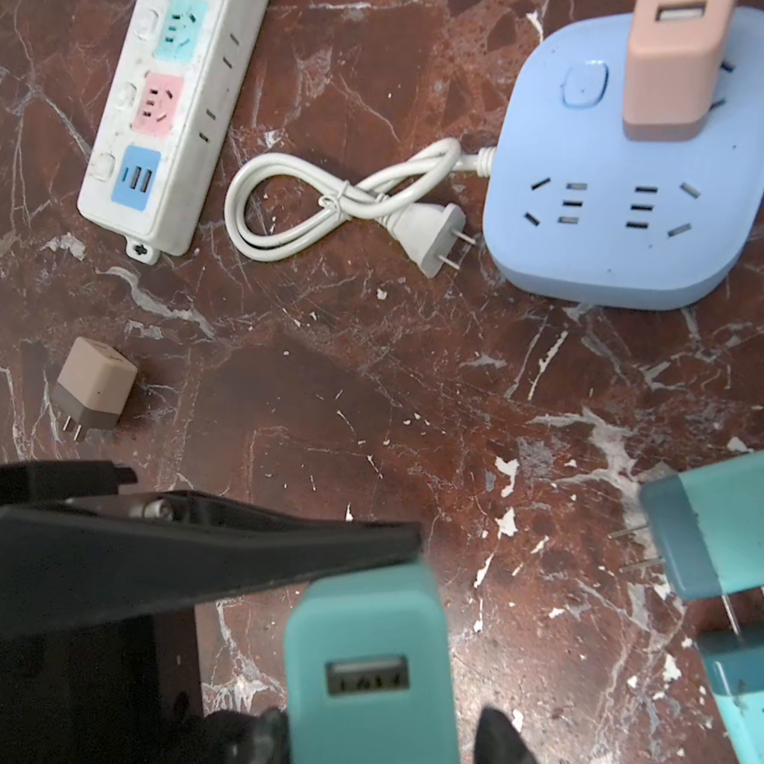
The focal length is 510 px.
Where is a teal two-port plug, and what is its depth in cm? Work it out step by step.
Position in the image: (367, 637)
Edge pixels: (289, 732), (455, 718)
Span in pixels = sqrt((455 - 289)^2 + (732 - 718)^2) = 167 px
True span ≈ 2.5 cm
Distance from the camera = focal length * true span / span in pixels = 510 * 2.5 / 167 = 7.6 cm
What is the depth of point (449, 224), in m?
0.238
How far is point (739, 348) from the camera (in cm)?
19.9
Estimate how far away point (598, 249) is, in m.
0.195
